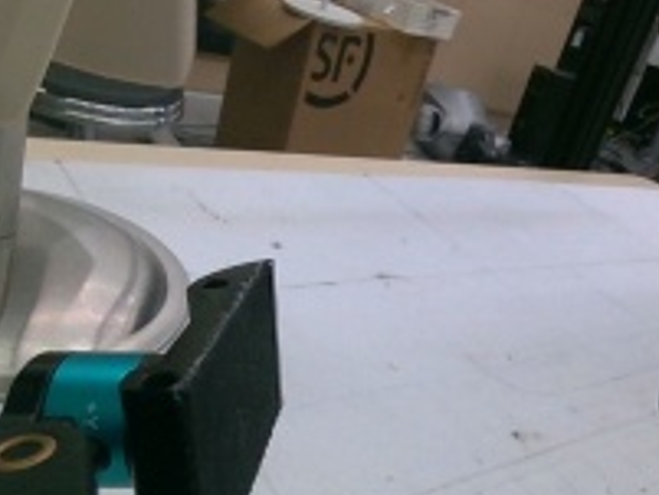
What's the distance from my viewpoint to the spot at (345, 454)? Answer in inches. 9 in
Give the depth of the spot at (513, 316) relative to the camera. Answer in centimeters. 36 cm
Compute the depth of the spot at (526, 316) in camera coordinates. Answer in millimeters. 367 mm
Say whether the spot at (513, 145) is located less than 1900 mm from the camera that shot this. no
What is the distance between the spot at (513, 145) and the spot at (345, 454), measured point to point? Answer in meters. 2.87 m
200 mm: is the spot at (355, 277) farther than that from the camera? yes
